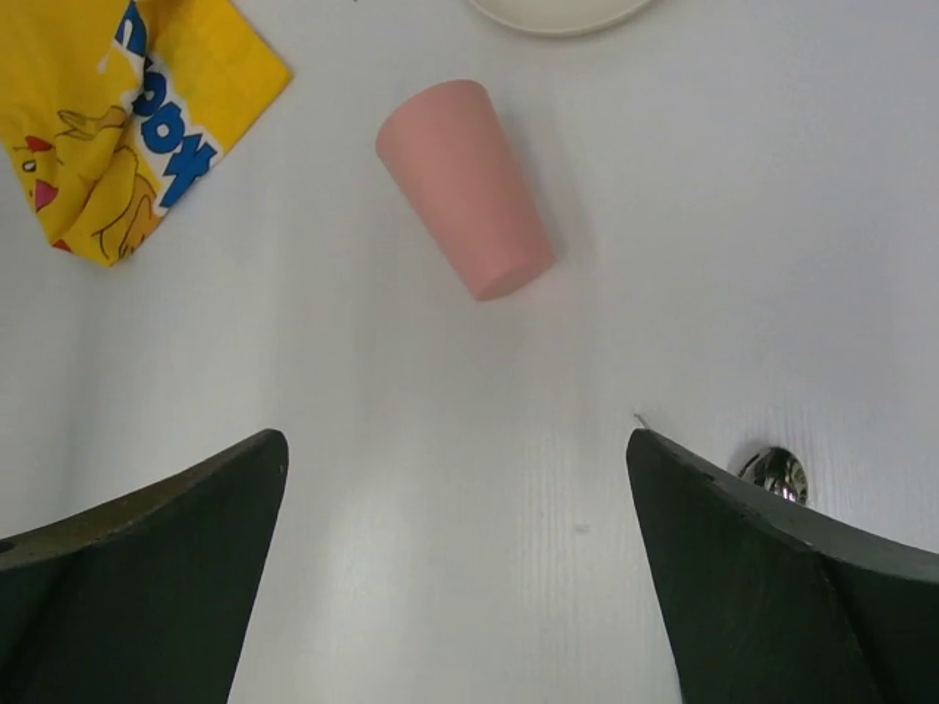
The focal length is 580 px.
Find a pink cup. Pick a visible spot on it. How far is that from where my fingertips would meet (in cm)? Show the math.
Where the fingertips would meet: at (455, 435), depth ≈ 14.9 cm
Pink cup: at (445, 147), depth ≈ 35.8 cm
Ahead = object depth - fingertip depth = 35.8 - 14.9 = 20.9 cm
Right of the fingertips ≈ -1.1 cm
Down from the fingertips ≈ -15.1 cm
Total distance = √(ahead² + right² + down²) = √(20.9² + (-1.1)² + (-15.1)²) = 25.8 cm
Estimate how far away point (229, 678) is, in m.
0.114
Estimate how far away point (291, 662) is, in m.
0.433
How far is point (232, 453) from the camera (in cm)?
11.9
